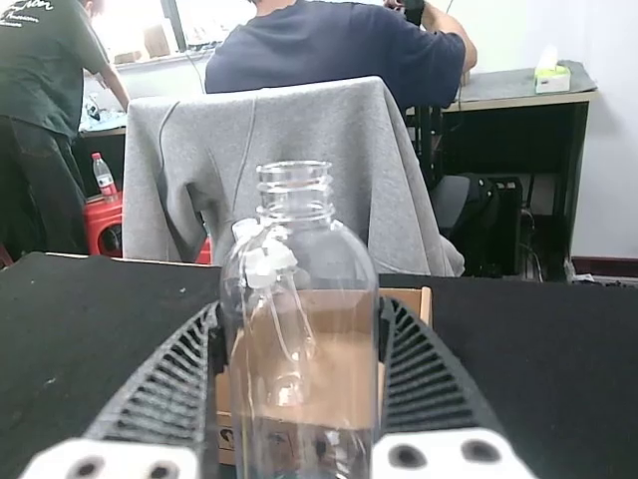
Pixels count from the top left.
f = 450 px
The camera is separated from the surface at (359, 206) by 64.6 centimetres.
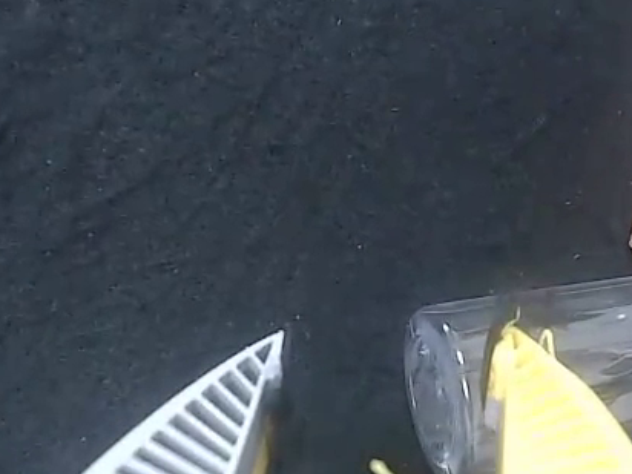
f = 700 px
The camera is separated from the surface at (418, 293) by 19.8 centimetres.
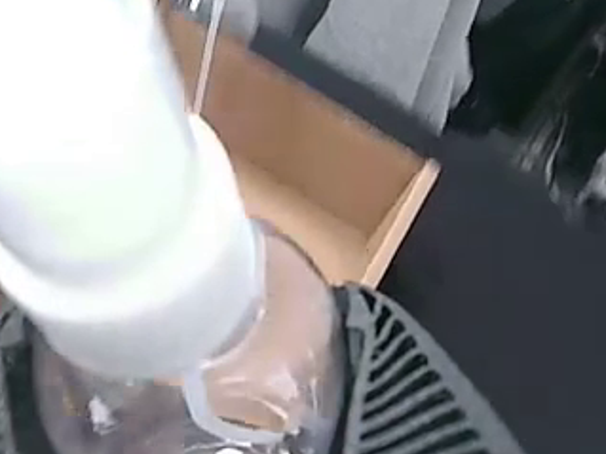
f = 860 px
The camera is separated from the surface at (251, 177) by 40.2 centimetres.
